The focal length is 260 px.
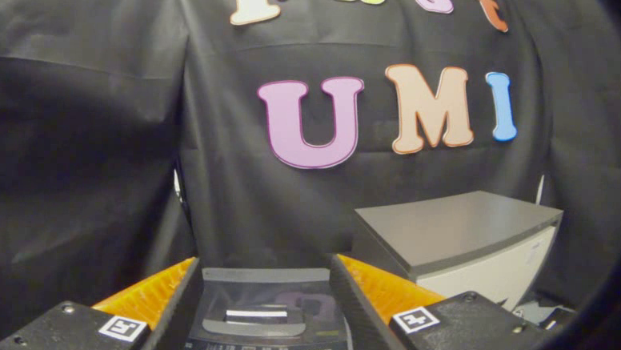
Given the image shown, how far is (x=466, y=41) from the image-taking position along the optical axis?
2.106 feet

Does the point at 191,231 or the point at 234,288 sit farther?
the point at 191,231

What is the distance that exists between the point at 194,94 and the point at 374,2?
62.2 centimetres

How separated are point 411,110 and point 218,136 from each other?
0.532 m

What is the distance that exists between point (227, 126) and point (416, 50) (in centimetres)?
59.8

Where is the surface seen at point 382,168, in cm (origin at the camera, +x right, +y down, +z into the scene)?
(19.6, -1.7, 69.7)

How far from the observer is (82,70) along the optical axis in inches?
11.13

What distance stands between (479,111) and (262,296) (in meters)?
0.838

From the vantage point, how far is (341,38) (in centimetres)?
62.6

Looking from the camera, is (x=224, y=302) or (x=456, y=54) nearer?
(x=224, y=302)

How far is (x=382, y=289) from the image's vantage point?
11.0 cm

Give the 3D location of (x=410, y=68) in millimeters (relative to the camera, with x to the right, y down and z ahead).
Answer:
(296, -334, 652)

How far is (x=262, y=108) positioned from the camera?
0.653 meters

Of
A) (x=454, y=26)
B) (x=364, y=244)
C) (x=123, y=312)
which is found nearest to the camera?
(x=123, y=312)

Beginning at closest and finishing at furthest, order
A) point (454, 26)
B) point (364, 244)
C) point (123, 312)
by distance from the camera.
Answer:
point (123, 312) < point (364, 244) < point (454, 26)

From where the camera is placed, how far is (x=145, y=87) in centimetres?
46.6

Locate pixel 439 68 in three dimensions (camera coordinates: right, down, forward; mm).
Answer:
(402, -346, 657)

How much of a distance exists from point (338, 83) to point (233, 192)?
43.2 cm

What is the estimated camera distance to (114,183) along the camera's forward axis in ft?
1.305

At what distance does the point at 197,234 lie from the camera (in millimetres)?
637

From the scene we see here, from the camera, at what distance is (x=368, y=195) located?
2.317 ft

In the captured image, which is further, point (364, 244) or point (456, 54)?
point (456, 54)

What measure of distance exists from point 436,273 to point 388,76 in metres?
0.586
